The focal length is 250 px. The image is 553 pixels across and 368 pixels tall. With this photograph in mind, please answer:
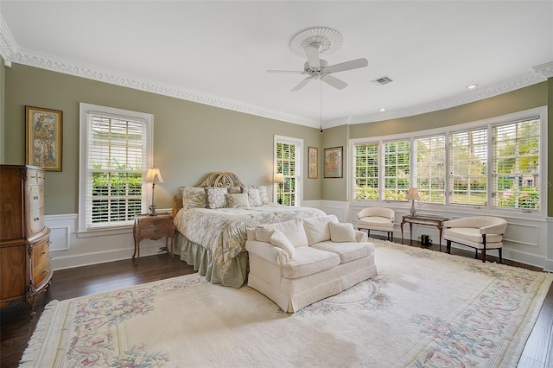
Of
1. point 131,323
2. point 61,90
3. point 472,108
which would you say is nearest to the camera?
point 131,323

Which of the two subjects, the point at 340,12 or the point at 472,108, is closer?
the point at 340,12

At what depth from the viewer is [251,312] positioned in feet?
8.59

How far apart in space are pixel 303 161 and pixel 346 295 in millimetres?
4626

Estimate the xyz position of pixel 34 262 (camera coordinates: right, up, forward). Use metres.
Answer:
(-2.56, -0.82, 2.63)

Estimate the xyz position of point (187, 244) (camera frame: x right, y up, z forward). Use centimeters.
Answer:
(-157, -105, 437)

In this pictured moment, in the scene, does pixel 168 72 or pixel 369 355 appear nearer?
pixel 369 355

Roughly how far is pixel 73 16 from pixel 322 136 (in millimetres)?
6169

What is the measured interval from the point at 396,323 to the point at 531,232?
3.74m

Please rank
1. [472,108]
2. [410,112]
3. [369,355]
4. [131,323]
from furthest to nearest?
1. [410,112]
2. [472,108]
3. [131,323]
4. [369,355]

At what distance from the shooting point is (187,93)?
502 cm

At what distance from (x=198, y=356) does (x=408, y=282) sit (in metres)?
2.86

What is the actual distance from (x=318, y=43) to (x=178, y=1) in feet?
5.44

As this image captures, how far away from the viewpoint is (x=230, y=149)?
18.8 feet

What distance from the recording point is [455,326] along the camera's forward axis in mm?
2391

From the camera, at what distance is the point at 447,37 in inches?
122

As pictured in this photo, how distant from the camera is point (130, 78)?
437 cm

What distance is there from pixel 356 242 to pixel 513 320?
173 cm

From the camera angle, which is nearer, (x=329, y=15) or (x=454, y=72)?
(x=329, y=15)

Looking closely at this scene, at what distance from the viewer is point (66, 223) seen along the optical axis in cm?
389

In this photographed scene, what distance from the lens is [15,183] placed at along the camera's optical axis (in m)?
2.49

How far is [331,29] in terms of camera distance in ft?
9.64

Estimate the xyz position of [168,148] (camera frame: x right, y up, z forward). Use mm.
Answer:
(-2089, 696, 4836)
